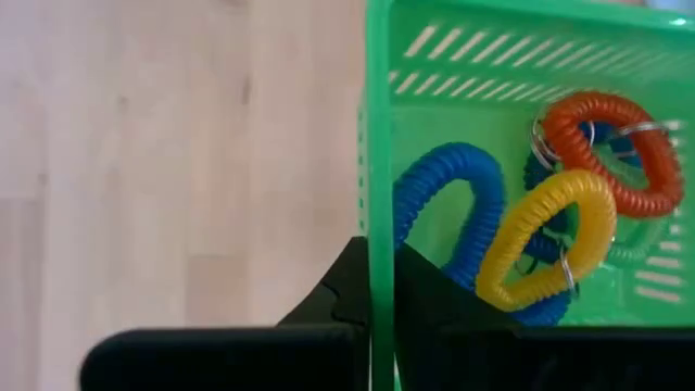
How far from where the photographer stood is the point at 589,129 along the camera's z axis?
0.161 m

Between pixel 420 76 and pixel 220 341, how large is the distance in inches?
5.71

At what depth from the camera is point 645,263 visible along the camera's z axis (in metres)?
0.184

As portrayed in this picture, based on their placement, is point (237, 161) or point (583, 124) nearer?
point (583, 124)

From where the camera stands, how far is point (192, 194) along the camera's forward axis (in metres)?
0.257

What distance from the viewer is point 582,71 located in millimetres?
152

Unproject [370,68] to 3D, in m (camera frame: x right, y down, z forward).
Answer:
(0.006, -0.031, 0.087)

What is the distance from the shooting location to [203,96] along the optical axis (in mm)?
261

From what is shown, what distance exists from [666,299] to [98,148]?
0.358 metres

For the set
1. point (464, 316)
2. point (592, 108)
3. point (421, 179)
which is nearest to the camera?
point (464, 316)

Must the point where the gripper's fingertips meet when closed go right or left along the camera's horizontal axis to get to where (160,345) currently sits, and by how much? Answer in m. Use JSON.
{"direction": "left", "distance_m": 0.029}

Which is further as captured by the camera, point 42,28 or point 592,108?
point 42,28

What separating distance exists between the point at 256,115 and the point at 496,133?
172 millimetres

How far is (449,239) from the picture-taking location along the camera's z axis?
0.536 feet

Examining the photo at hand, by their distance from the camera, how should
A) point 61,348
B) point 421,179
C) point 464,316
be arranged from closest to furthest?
point 464,316 < point 421,179 < point 61,348

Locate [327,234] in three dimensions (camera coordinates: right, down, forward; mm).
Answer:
(-14, 30, 270)

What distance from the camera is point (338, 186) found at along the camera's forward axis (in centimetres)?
27.3

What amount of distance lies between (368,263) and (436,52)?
0.098 m

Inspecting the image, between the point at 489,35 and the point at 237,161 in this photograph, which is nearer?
the point at 489,35

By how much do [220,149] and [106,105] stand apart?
0.279 ft

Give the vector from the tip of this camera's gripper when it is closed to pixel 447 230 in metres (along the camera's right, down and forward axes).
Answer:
(0.037, -0.002, 0.054)

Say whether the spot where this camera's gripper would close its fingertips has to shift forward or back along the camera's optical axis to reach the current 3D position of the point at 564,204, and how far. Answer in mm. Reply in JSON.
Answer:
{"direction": "forward", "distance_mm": 26}

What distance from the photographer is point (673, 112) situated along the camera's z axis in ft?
0.558

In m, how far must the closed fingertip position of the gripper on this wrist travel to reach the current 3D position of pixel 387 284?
0.030

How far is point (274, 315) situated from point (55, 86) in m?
0.226

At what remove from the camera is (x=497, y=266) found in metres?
0.139

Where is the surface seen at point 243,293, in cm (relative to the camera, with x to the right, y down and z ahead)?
(-7.5, 7.3, 25.9)
